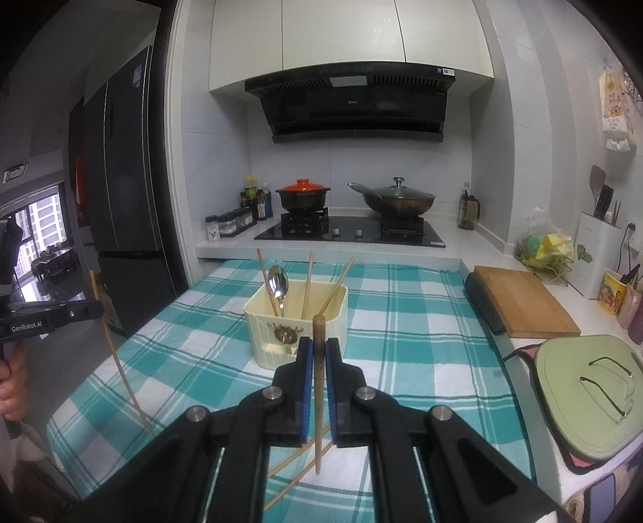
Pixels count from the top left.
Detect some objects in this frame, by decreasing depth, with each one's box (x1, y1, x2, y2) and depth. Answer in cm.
1. black gas stove: [254, 208, 445, 248], 106.0 cm
2. black pot with red lid: [276, 179, 330, 213], 101.4 cm
3. black range hood: [245, 62, 455, 143], 90.5 cm
4. metal spoon: [268, 265, 289, 317], 47.2 cm
5. cream plastic utensil holder: [244, 280, 348, 370], 39.0 cm

